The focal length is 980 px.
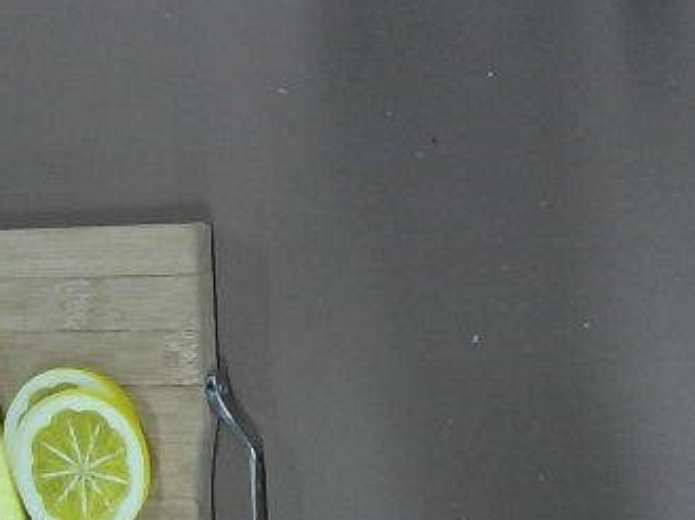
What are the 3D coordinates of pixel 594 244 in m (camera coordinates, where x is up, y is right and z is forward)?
(0.006, 0.094, 0.367)

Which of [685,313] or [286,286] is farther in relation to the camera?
[286,286]

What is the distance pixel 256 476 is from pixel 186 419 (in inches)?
1.47

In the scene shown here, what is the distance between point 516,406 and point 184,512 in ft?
0.459

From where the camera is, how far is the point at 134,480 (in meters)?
0.390

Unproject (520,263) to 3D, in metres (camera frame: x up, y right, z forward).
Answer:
(-0.001, 0.067, 0.375)

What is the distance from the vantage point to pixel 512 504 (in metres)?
0.382

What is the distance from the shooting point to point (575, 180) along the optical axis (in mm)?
368

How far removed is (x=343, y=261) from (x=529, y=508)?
0.121 m

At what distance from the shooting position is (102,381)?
0.402 meters

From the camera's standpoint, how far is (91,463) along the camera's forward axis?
395 millimetres

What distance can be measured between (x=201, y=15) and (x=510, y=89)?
0.436 ft

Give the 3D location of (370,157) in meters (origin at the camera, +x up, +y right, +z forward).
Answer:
(0.041, 0.009, 0.390)

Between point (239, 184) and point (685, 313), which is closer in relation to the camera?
point (685, 313)

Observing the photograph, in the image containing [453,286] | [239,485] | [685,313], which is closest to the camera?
[685,313]

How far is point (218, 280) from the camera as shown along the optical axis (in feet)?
1.349

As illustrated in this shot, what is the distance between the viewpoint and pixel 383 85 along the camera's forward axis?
15.23 inches

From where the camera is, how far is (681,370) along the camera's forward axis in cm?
36.1

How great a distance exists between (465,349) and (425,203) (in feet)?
0.195

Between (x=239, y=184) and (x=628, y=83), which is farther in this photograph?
(x=239, y=184)

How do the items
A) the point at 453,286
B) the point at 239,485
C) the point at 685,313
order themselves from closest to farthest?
the point at 685,313, the point at 453,286, the point at 239,485

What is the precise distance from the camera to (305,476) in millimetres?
405
